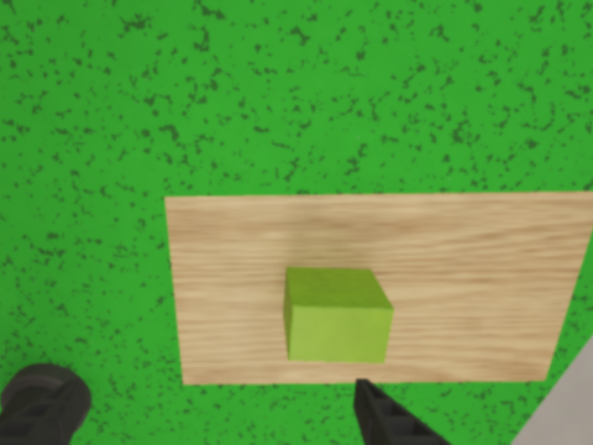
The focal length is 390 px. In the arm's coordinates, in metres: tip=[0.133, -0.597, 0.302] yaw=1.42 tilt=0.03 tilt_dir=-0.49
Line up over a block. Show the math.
Block: pixel (335, 315)
Where the gripper would land: (242, 188)
Error right in the image: about 0.076 m
Error up in the image: about -0.083 m
Image right, in the arm's axes = (cos(yaw), sin(yaw)) = (cos(1.42), sin(1.42)) = (0.150, 0.989)
Image up, in the arm's axes = (-sin(yaw), cos(yaw)) = (-0.989, 0.150)
Move = error right * image right + error up * image up = 0.076 * (0.150, 0.989) + (-0.083) * (-0.989, 0.150) = (0.093, 0.063) m
New position = tip + move = (0.133, -0.597) + (0.093, 0.063) = (0.226, -0.534) m
Distance to move = sqrt(0.093^2 + 0.063^2) = 0.112 m
Already lined up (within 0.02 m)? 0.112 >= 0.02, so no
